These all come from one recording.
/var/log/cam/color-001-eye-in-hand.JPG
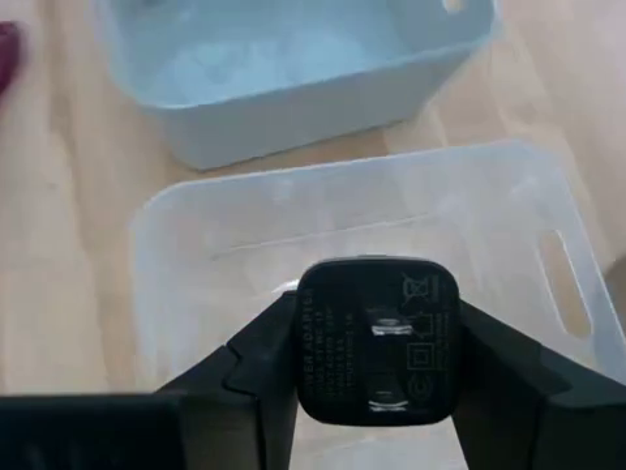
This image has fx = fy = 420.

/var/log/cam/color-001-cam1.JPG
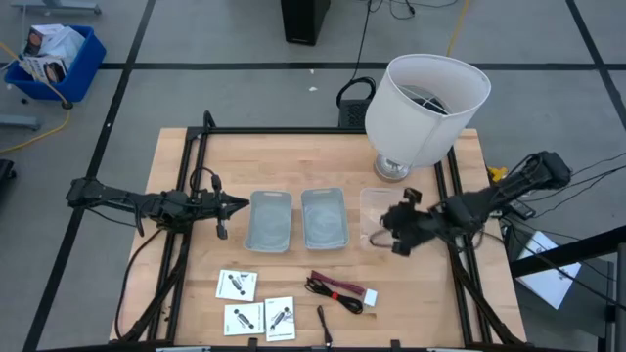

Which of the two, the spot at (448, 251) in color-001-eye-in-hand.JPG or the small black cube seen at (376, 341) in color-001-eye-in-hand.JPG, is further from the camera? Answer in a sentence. It's the spot at (448, 251) in color-001-eye-in-hand.JPG.
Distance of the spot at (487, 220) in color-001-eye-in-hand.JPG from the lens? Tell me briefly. About 26.7 cm.
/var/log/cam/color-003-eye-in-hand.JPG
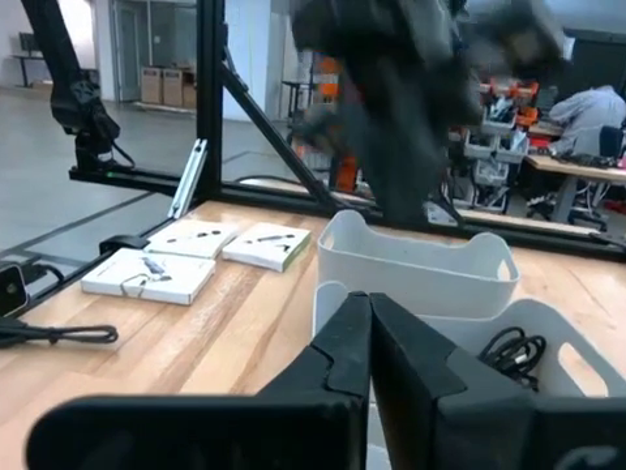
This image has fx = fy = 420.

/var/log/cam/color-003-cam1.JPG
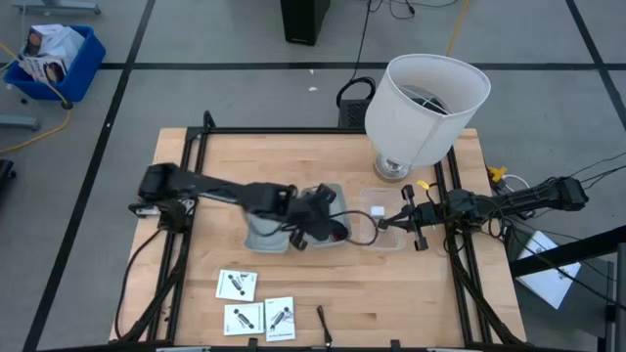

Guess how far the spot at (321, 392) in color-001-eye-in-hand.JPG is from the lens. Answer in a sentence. That's 8.1 cm.
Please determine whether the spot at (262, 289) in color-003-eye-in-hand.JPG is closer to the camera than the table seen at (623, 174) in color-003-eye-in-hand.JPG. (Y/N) Y
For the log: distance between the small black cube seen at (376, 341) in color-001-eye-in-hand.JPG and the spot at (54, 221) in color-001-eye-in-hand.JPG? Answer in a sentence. My estimate is 21.7 cm.
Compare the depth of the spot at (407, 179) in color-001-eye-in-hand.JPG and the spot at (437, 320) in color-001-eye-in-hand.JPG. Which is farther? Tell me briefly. Probably the spot at (407, 179) in color-001-eye-in-hand.JPG.
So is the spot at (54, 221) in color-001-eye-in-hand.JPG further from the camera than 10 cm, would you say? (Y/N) Y
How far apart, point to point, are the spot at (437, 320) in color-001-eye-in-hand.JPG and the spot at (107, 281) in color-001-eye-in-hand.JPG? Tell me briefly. 20.0 cm
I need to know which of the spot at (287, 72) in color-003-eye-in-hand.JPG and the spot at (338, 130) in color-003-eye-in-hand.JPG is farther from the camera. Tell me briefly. The spot at (287, 72) in color-003-eye-in-hand.JPG, by depth.
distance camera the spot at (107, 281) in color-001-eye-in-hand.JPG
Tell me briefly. 22.8 cm or so.
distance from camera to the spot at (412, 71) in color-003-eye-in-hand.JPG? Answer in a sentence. That's 24.2 cm.
